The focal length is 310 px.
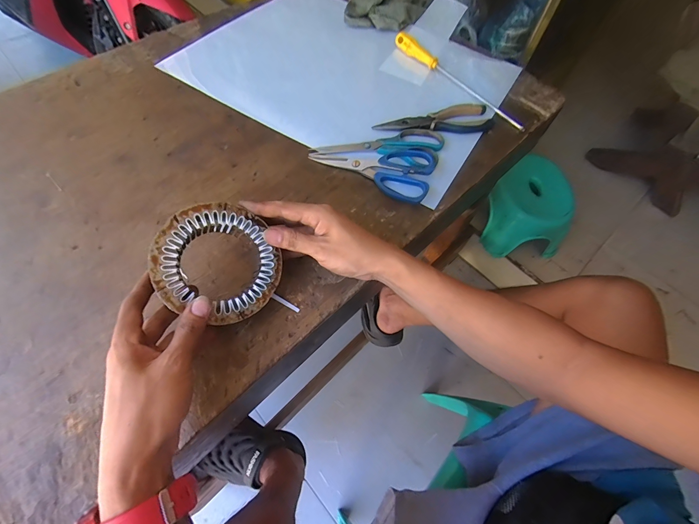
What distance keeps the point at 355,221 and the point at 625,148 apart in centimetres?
120.3

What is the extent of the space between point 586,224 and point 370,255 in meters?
1.192

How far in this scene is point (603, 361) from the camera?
305 mm

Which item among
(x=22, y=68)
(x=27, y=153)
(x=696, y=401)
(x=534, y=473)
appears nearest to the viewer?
(x=696, y=401)

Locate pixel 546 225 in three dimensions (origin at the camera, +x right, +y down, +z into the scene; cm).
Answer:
(54.3, -10.0, 86.0)

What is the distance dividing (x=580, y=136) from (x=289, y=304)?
1314 mm

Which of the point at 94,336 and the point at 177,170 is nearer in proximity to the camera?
the point at 94,336

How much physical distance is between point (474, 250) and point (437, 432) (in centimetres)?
61.2

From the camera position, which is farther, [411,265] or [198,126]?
[198,126]

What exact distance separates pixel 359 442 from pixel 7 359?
0.797 m

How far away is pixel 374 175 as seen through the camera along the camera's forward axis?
450 millimetres

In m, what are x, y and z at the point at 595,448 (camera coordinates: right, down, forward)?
(0.318, 0.240, 0.403)

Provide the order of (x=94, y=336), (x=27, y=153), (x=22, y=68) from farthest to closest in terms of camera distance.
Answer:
(x=22, y=68), (x=27, y=153), (x=94, y=336)

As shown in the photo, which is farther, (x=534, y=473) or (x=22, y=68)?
(x=22, y=68)

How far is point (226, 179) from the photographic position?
0.449 meters

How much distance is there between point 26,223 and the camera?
1.318 feet

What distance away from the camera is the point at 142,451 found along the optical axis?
21.7 cm

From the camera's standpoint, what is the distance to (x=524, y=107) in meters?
0.546

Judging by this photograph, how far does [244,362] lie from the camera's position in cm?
33.3

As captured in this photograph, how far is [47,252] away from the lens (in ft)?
1.262

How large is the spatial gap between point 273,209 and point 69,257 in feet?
0.890

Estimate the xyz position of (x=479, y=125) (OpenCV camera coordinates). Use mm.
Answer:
(214, -224, 513)

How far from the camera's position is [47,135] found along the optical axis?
18.58 inches
